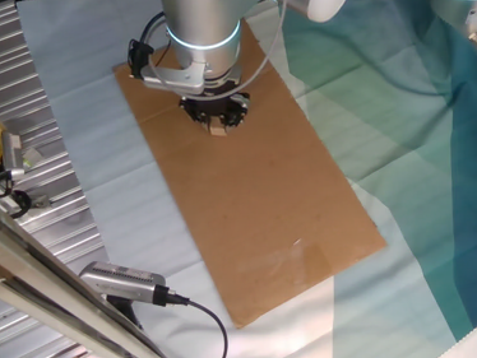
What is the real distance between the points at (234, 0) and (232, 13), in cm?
2.6
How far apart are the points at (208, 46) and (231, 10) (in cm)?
6.5
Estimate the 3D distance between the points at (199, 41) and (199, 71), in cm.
7.7
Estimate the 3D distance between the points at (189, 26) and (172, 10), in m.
0.03
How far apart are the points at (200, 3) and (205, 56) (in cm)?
11.4
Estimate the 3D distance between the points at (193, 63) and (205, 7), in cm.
13.0
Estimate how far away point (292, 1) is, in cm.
78.3
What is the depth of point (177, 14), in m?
0.74
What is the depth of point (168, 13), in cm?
75.7
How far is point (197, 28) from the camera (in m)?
0.76
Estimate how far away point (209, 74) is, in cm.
85.9
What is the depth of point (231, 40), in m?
0.82
